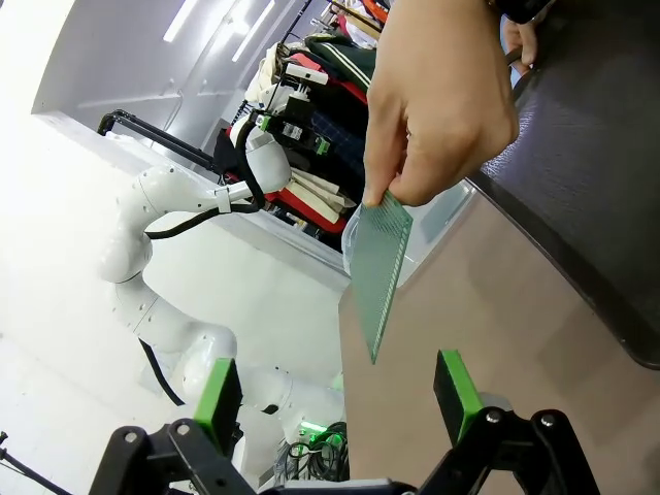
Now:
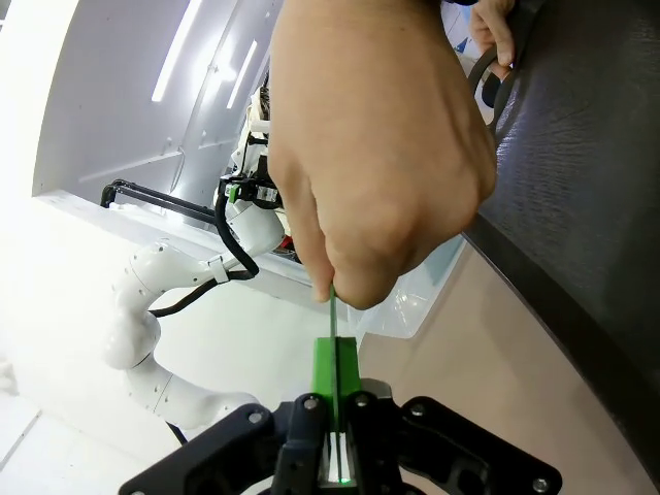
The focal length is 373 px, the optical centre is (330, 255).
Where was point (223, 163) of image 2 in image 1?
[218, 113]
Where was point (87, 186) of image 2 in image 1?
[84, 112]
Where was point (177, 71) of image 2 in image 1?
[193, 16]
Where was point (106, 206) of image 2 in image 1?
[103, 134]
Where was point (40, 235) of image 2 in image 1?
[32, 155]
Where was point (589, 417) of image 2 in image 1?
[561, 354]
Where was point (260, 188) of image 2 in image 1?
[287, 124]
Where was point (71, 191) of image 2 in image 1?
[70, 114]
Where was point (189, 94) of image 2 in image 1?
[199, 41]
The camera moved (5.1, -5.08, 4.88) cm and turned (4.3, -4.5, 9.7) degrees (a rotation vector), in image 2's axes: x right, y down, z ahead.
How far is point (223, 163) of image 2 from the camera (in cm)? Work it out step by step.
Match in image 1: (218, 113)
Lens distortion: too large to triangulate
Depth ≈ 572.7 cm
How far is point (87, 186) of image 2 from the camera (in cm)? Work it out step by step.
Match in image 1: (84, 112)
Lens distortion: too large to triangulate
Depth ≈ 223.8 cm
